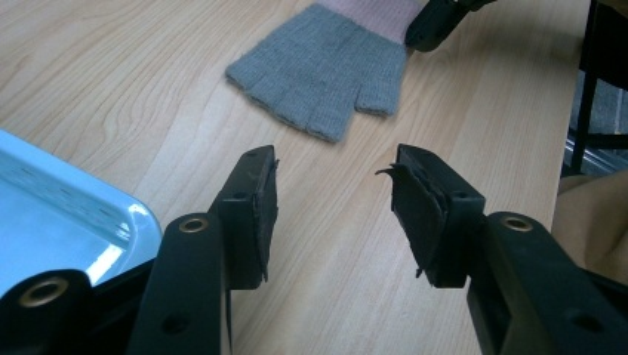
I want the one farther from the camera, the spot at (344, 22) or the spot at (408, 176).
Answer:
The spot at (344, 22)
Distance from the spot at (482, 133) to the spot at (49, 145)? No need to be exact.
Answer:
About 29 centimeters
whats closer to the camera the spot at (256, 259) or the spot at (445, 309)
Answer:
The spot at (256, 259)
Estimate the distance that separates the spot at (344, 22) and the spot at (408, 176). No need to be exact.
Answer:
About 20 centimeters
